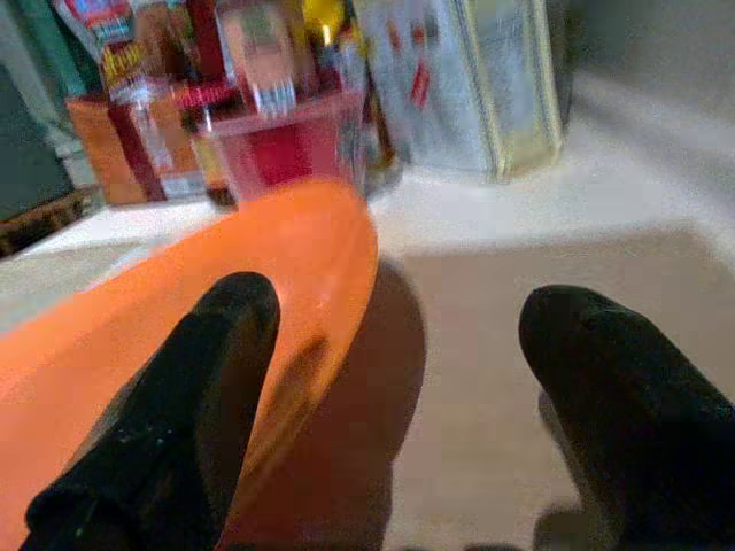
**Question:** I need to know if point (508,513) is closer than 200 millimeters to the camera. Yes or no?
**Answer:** Yes.

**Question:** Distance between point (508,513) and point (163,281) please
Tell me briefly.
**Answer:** Straight line: 196 millimeters.

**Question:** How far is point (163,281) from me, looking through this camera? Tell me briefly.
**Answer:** Estimated at 239 millimeters.

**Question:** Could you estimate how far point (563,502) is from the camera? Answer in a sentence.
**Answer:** It's roughly 113 millimeters from the lens.

